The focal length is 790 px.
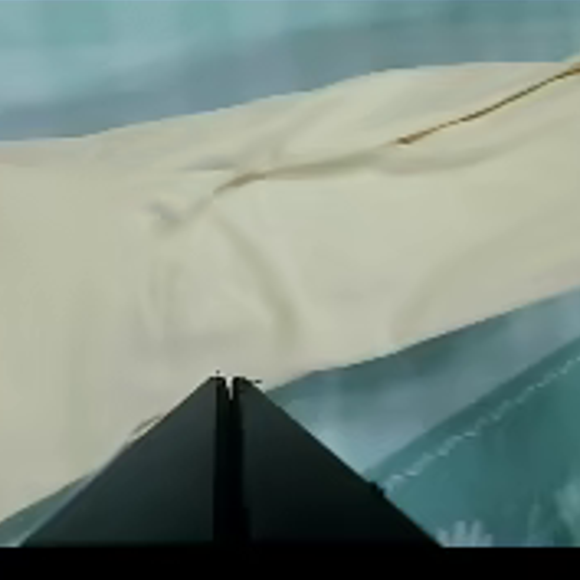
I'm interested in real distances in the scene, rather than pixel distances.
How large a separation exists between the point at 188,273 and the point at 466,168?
247 mm

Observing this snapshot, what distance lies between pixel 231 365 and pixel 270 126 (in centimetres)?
13.2

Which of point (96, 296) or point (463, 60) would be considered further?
point (463, 60)

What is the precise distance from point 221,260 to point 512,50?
0.315 meters

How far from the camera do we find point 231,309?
41.0 cm

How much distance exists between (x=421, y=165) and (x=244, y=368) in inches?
7.61

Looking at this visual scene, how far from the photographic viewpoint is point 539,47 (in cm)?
61.3

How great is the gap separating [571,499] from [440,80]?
35.2 centimetres

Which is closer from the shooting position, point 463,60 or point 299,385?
point 299,385

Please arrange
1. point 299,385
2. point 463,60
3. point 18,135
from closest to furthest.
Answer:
point 18,135 < point 299,385 < point 463,60

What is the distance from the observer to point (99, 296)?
35.8cm

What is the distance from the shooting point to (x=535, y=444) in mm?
610

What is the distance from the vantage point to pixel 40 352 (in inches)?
13.30

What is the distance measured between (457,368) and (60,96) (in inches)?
12.75

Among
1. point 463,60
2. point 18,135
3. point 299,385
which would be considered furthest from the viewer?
point 463,60

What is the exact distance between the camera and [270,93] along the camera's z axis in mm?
430

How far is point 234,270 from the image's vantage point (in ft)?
1.350

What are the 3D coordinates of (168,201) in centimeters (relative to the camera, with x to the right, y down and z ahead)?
(-5.9, -4.4, 38.4)

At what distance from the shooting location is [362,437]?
1.568 feet

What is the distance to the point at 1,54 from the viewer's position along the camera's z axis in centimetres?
32.7

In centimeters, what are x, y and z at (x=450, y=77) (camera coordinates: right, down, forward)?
(10.8, -14.4, 53.8)

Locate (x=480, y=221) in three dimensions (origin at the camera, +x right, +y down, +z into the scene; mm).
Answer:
(133, -48, 561)

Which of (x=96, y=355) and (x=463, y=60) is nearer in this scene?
(x=96, y=355)
